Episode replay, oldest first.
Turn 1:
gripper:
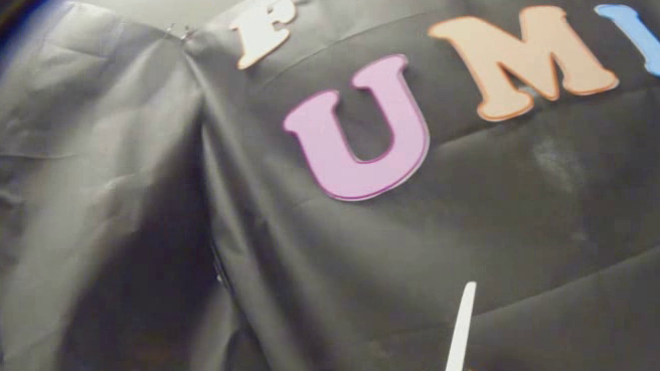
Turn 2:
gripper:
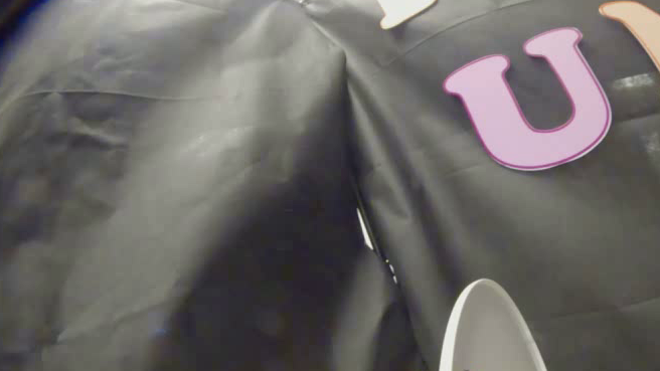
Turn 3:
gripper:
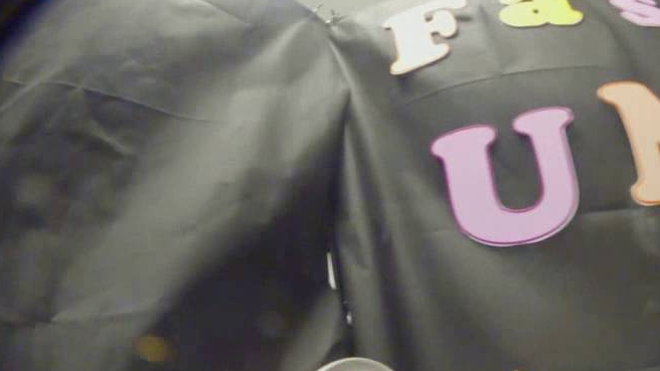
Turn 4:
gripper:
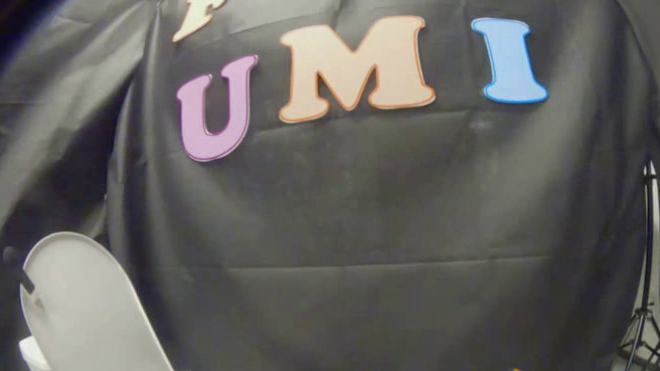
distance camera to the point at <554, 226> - 586 mm
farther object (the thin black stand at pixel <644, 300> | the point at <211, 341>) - the point at <211, 341>
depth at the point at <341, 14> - 812 mm
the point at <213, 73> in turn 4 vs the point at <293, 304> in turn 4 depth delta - 149 mm
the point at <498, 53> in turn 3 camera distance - 725 mm
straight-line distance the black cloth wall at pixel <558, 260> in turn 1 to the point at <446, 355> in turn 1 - 323 mm
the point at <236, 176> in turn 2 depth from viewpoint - 481 mm
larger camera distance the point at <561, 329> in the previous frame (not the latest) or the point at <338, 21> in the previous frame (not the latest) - the point at <338, 21> in the previous frame (not the latest)
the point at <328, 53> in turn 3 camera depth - 996 mm
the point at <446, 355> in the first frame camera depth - 550 mm
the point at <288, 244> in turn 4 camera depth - 793 mm
